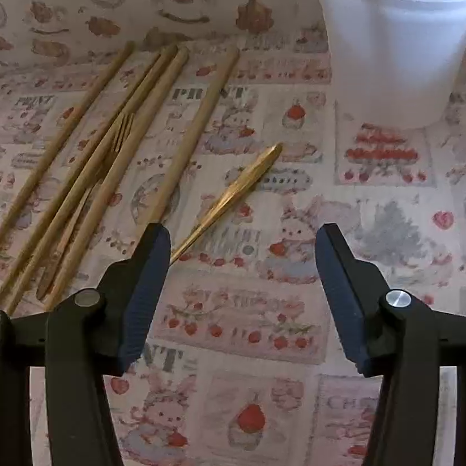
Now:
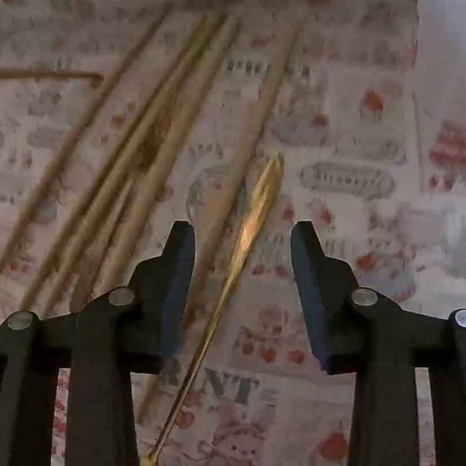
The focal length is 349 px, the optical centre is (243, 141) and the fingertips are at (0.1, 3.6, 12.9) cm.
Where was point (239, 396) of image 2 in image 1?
[165, 365]
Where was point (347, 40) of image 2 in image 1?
[280, 62]
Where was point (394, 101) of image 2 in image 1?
[317, 109]
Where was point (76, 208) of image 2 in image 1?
[45, 214]
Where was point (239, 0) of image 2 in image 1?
[188, 37]
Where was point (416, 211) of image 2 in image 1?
[330, 202]
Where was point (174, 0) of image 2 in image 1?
[134, 41]
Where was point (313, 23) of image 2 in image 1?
[251, 50]
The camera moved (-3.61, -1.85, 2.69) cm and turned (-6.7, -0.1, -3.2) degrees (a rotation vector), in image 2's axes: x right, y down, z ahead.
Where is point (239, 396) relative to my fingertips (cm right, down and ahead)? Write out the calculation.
Match in image 1: (165, 365)
Lens distortion: too large to triangulate
Depth by eye ≈ 10.6 cm
Right of the camera ≈ -0.2 cm
Down from the camera ≈ 9.6 cm
Offset = (right, down, depth) - fingertips = (-0.2, 9.6, 10.6) - (0.1, 3.6, 12.9) = (-0.3, 6.0, -2.3) cm
Would closing now pinch that exact spot? no
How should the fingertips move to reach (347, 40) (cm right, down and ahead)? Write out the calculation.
Match in image 1: (280, 62)
Lens distortion: too large to triangulate
Depth by eye ≈ 20.8 cm
Right of the camera ≈ 6.6 cm
Down from the camera ≈ -6.4 cm
Offset = (right, down, depth) - fingertips = (6.6, -6.4, 20.8) - (0.1, 3.6, 12.9) = (6.5, -10.0, 7.9) cm
Would closing now pinch that exact spot? no
